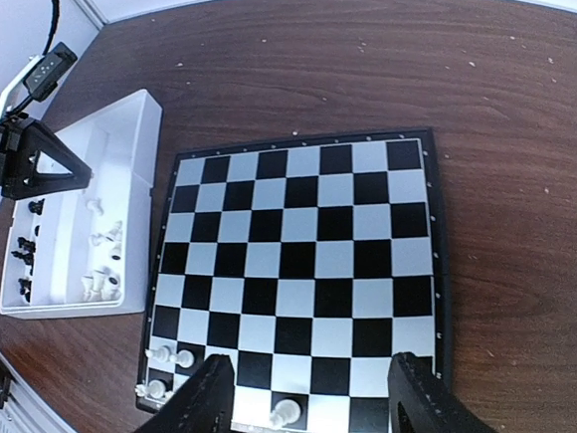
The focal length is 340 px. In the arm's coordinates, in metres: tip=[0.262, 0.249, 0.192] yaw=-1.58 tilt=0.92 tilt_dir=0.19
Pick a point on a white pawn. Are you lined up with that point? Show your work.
White pawn: pixel (184, 358)
Going straight down, the gripper lands at: (365, 358)
Error right in the image ≈ -0.155 m
Error up in the image ≈ -0.003 m
Image right, in the arm's axes = (cos(yaw), sin(yaw)) = (cos(-1.58), sin(-1.58)) = (-0.009, -1.000)
Image up, in the arm's axes = (-sin(yaw), cos(yaw)) = (1.000, -0.009)
Move = error right × image right + error up × image up = -0.155 × (-0.009, -1.000) + (-0.003) × (1.000, -0.009) = (-0.002, 0.155) m
Goal = tip + move = (0.262, 0.249) + (-0.002, 0.155) = (0.260, 0.404) m
Length of the move = √((-0.002)² + 0.155²) = 0.155 m
Lined up (within 0.02 m)? 0.155 ≥ 0.02, so no
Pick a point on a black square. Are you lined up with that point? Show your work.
Black square: pixel (372, 332)
Going straight down, the gripper lands at: (365, 358)
Error right in the image ≈ 0.006 m
Error up in the image ≈ 0.020 m
Image right, in the arm's axes = (cos(yaw), sin(yaw)) = (cos(-1.58), sin(-1.58)) = (-0.009, -1.000)
Image up, in the arm's axes = (-sin(yaw), cos(yaw)) = (1.000, -0.009)
Move = error right × image right + error up × image up = 0.006 × (-0.009, -1.000) + 0.020 × (1.000, -0.009) = (0.020, -0.006) m
Goal = tip + move = (0.262, 0.249) + (0.020, -0.006) = (0.282, 0.243) m
Length of the move = √(0.020² + (-0.006)²) = 0.021 m
Lined up (within 0.02 m)? 0.021 ≥ 0.02, so no
